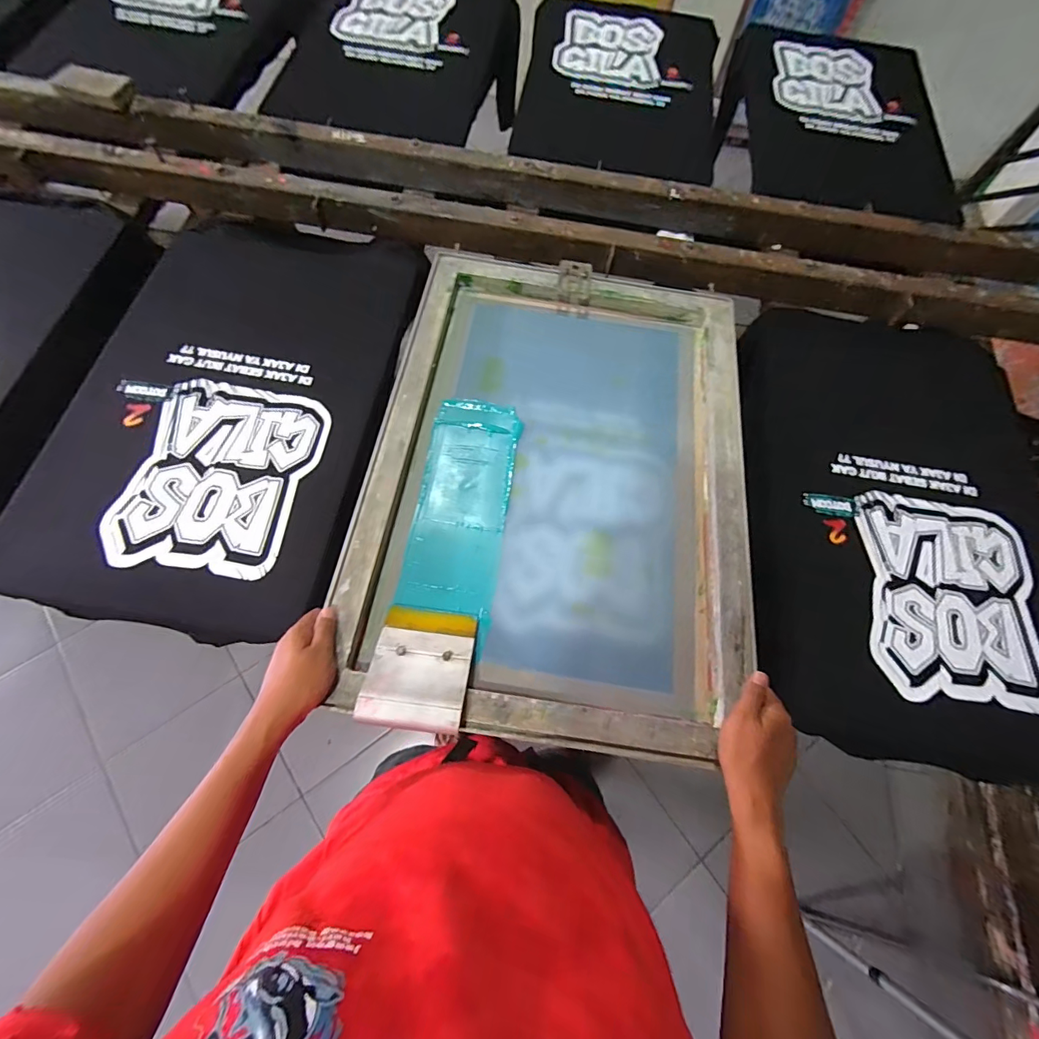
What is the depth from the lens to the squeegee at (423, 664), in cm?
46.5
